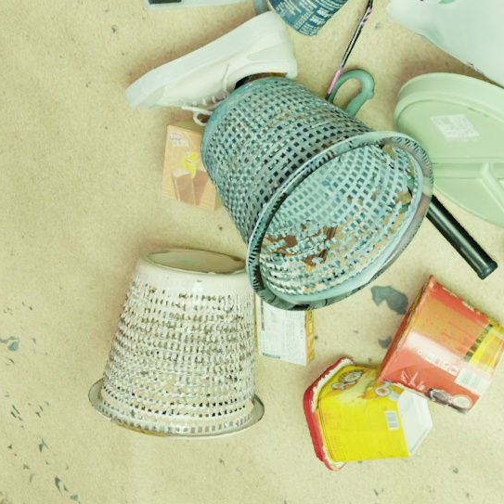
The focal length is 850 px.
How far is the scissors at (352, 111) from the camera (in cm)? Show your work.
Edges: (327, 91), (401, 157)
True size across the line of sight: about 11.5 cm
Size in pixels = sqrt((401 - 327)^2 + (157 - 91)^2) = 99 px
Depth = focal length * true size / size in pixels = 850 * 11.5 / 99 = 98.7 cm
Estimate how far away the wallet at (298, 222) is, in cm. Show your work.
Edges: (310, 175), (310, 270)
True size across the line of sight: about 11.9 cm
Size in pixels = 270 - 175 = 95 px
Depth = focal length * true size / size in pixels = 850 * 11.9 / 95 = 106.5 cm
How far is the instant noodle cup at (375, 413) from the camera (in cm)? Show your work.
Edges: (304, 413), (429, 413)
True size across the line of sight: about 15.2 cm
Size in pixels = 429 - 304 = 125 px
Depth = focal length * true size / size in pixels = 850 * 15.2 / 125 = 103.4 cm
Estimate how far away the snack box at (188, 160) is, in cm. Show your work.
Edges: (186, 119), (208, 211)
True size across the line of sight: about 11.8 cm
Size in pixels = sqrt((208 - 186)^2 + (211 - 119)^2) = 95 px
Depth = focal length * true size / size in pixels = 850 * 11.8 / 95 = 105.6 cm
